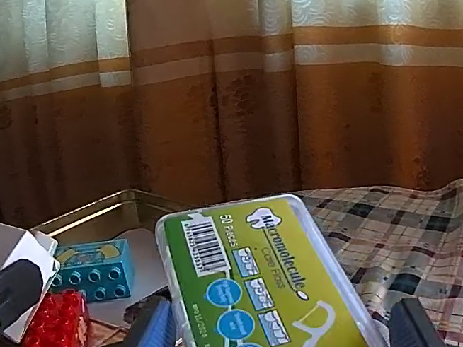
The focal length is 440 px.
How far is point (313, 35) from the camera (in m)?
0.696
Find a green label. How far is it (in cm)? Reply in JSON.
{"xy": [277, 336], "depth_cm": 10.7}
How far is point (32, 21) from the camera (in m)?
0.983
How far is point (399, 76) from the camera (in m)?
0.651
